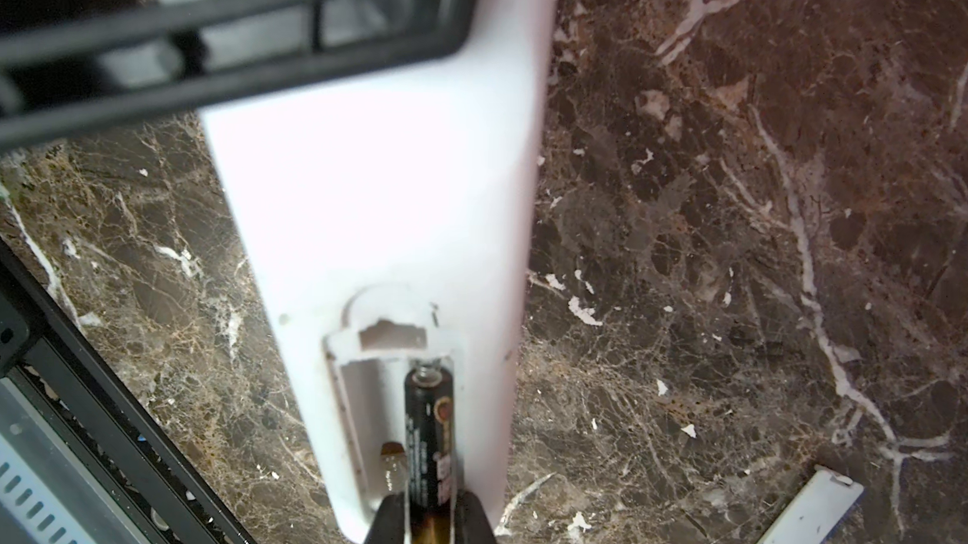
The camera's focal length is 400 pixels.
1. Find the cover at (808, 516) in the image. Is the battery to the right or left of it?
left
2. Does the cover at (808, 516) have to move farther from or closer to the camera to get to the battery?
closer
